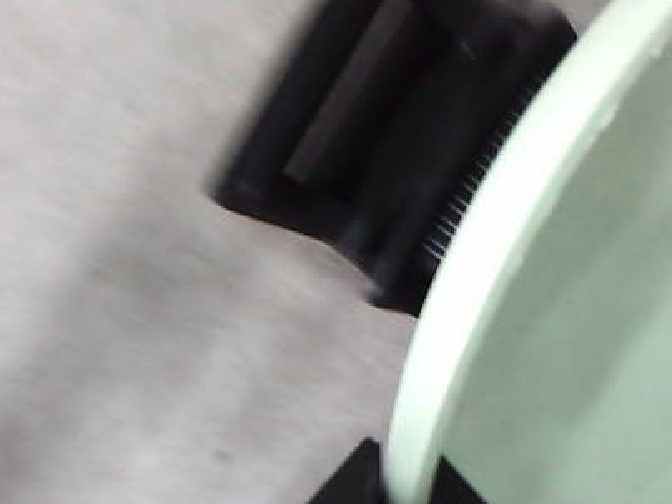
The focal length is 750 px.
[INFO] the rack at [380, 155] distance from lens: 288 mm
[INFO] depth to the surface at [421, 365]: 103 mm
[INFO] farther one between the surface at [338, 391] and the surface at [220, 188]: the surface at [338, 391]
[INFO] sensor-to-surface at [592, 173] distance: 123 mm
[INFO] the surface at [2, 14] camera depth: 454 mm
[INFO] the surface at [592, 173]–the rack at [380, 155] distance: 168 mm
